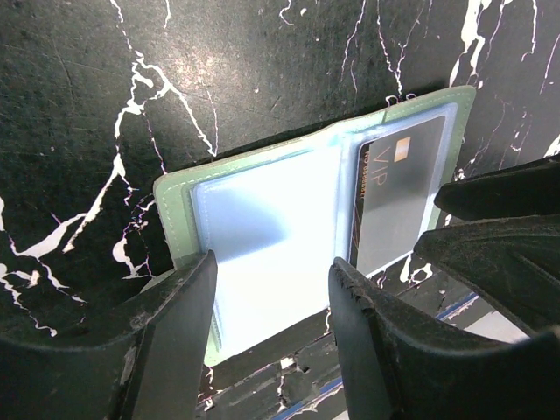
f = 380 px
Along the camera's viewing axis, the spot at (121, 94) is 4.2 inches out.
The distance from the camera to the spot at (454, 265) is 6.2 inches.
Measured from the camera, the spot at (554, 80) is 9.5 inches away.
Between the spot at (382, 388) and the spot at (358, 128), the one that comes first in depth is the spot at (382, 388).
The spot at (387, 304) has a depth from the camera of 3.6 inches.
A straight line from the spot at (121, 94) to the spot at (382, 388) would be 3.9 inches long.
